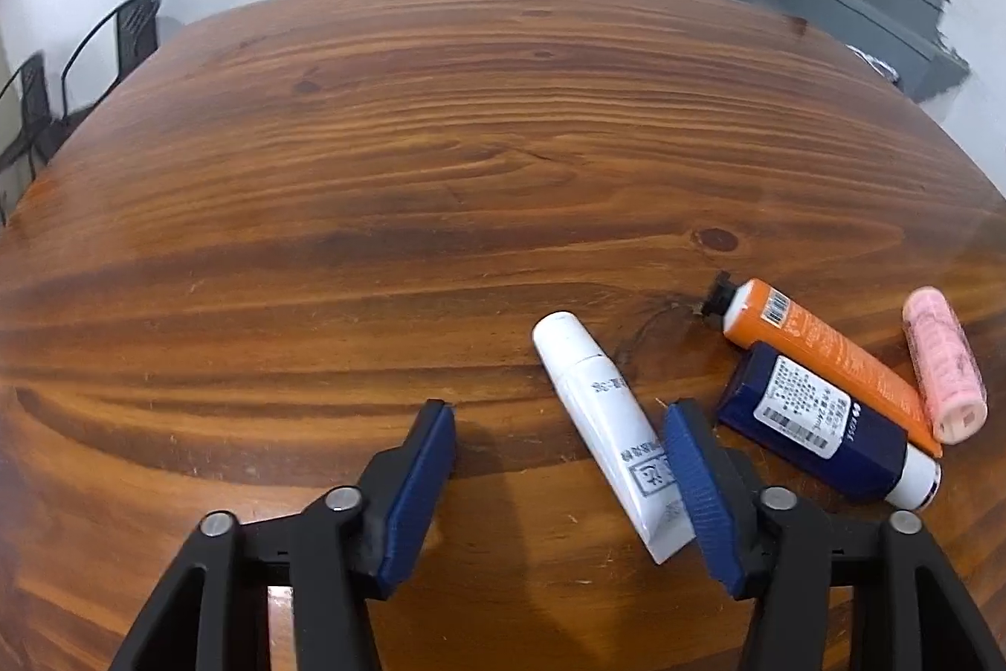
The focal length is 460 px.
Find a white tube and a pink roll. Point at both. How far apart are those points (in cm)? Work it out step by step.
White tube: pixel (609, 428), depth ≈ 11.8 cm
Pink roll: pixel (943, 368), depth ≈ 12.1 cm
Offset in the image plane ≈ 13.0 cm
Depth offset = 12.1 - 11.8 = 0.3 cm
Straight-line distance = √(offset in the image plane² + depth offset²) = √(13.0² + 0.3²) = 13.0 cm
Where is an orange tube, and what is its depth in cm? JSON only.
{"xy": [824, 346], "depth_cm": 13.6}
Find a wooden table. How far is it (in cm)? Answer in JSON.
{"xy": [416, 167], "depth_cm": 20.7}
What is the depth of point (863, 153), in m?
0.278
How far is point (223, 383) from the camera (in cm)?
12.8
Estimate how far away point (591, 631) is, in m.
0.096
